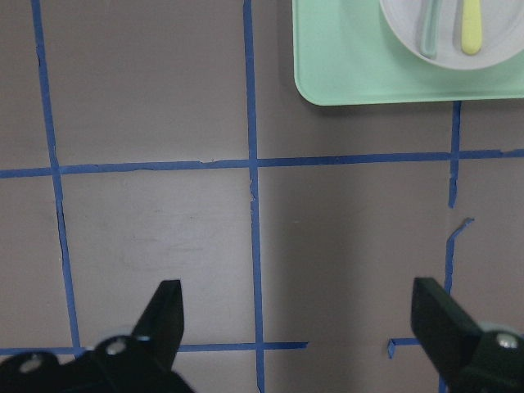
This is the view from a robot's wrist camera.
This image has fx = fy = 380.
Tell me the distance between the camera and the white plate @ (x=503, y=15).
Answer: about 430 mm
Compute the x-y correction (end-effector frame, no approach) needed to point the gripper at the white plate.
Answer: 246 mm right; 181 mm up
